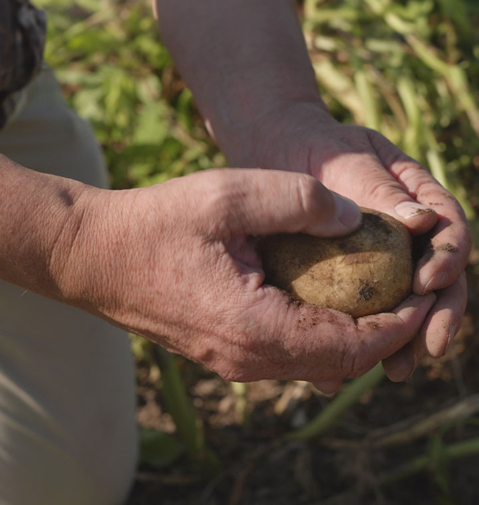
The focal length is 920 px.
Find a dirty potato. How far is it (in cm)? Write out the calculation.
Location: (343, 266)
Opposite edges: (263, 267), (411, 266)
Span in pixels = sqrt((411 - 263)**2 + (267 - 266)**2) = 148 px
Physical span ~ 7.4 cm
Distance from the camera = focal length * physical span / span in pixels = 920 * 7.4 / 148 = 46.0 cm
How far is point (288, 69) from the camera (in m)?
0.544
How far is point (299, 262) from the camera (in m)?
0.465
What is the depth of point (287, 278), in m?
0.466
